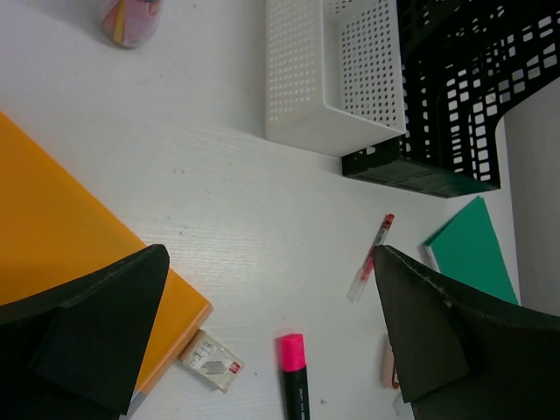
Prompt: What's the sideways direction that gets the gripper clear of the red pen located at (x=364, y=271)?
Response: Left.

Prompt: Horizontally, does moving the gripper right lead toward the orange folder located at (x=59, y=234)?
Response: Nope.

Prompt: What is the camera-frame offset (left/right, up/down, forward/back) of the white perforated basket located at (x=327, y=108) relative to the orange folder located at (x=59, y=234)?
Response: 207 millimeters right; 110 millimeters up; 57 millimeters forward.

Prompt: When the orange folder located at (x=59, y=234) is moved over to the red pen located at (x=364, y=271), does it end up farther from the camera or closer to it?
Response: Farther.

